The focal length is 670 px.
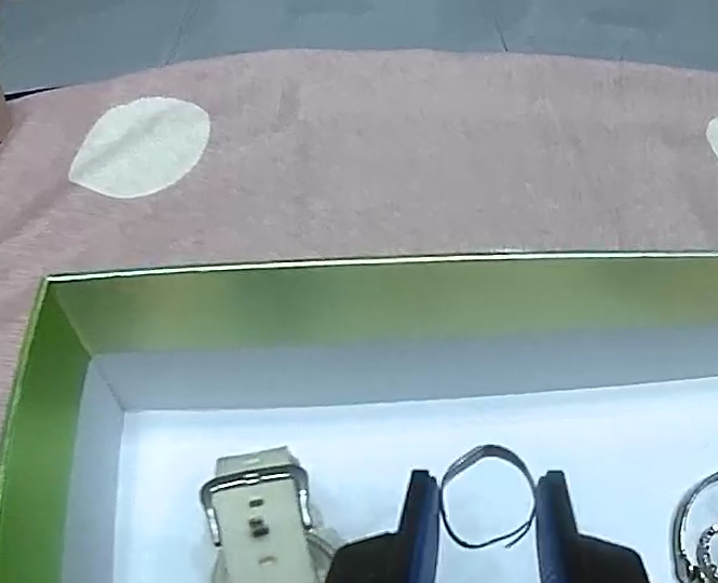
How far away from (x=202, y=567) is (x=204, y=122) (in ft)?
0.666

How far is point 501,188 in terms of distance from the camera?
28.5cm

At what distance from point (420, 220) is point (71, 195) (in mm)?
158

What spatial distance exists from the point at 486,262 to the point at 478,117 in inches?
6.59

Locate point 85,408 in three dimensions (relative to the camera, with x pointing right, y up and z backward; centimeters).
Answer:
(-8.1, -3.3, -18.1)

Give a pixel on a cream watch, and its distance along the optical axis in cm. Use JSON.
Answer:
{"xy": [258, 544], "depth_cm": 13.4}

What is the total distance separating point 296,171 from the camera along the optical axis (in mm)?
288

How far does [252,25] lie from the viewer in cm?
118.6

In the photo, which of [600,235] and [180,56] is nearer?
[600,235]

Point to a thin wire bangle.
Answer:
(485, 465)

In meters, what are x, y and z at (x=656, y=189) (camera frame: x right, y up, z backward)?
(0.139, 0.050, -0.289)

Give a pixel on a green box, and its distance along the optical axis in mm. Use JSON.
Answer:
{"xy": [485, 274], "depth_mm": 168}

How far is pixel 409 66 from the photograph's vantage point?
33.0cm

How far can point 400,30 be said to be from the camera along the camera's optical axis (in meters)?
1.184

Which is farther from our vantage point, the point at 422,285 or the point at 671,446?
the point at 671,446

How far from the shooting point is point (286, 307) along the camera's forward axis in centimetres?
17.3

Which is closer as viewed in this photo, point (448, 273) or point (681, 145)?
point (448, 273)

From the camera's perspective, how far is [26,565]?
0.130 m

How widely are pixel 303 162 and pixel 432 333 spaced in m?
0.133

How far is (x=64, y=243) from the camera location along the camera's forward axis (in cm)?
26.4
